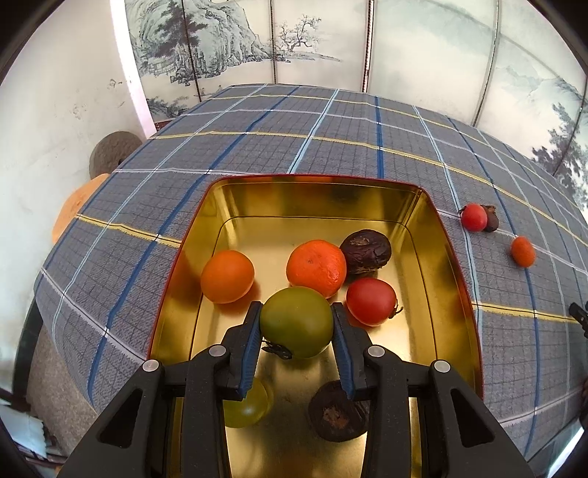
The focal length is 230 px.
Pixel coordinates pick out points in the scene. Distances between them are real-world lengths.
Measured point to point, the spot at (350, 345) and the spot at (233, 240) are 14.1 cm apart.
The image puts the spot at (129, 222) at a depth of 21.1 cm.
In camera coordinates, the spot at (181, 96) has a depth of 104.4 cm.
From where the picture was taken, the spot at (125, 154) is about 108.9 cm away.
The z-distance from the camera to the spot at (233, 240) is 19.0 cm.
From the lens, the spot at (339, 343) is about 8.8 cm away.
